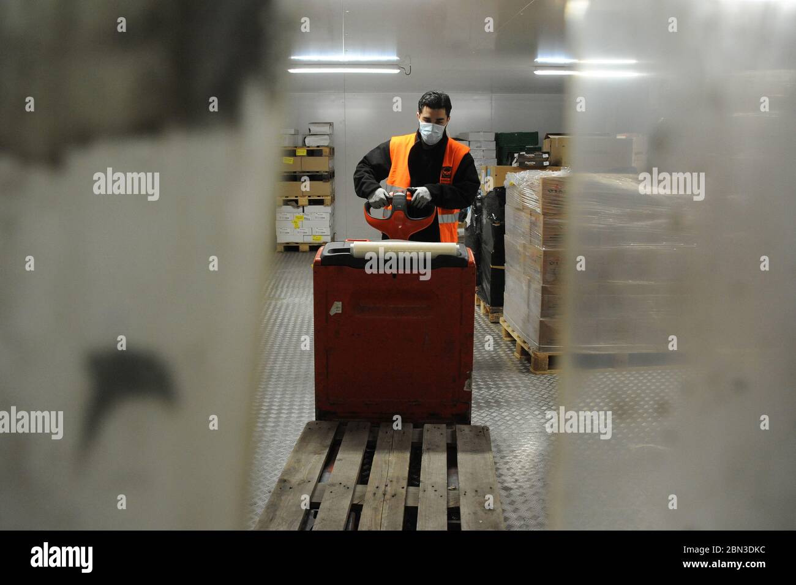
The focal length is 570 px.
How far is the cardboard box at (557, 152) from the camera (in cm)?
527.0
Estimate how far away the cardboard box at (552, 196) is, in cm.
369.3
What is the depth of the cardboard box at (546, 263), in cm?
374.4
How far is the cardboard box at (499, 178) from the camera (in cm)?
515.6
